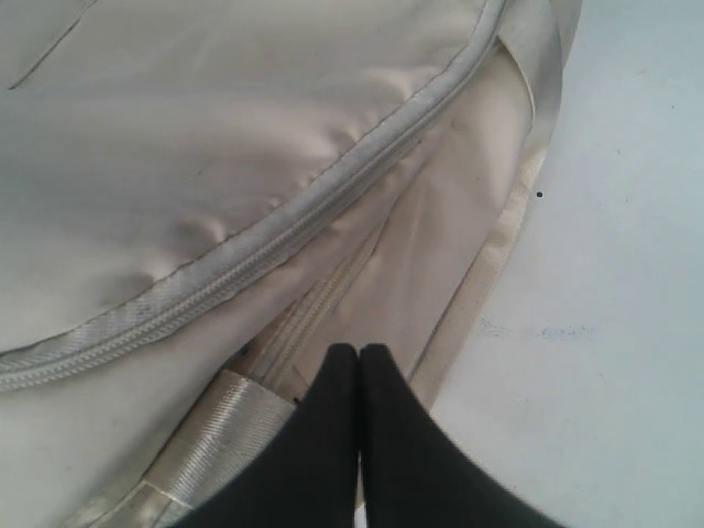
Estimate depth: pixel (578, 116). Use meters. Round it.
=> 0.42 m
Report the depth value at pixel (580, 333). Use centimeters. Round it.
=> 35 cm
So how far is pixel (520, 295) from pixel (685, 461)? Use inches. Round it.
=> 5 in
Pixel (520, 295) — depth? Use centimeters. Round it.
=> 36 cm
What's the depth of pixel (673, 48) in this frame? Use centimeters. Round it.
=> 45 cm
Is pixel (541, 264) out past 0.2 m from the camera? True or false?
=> true
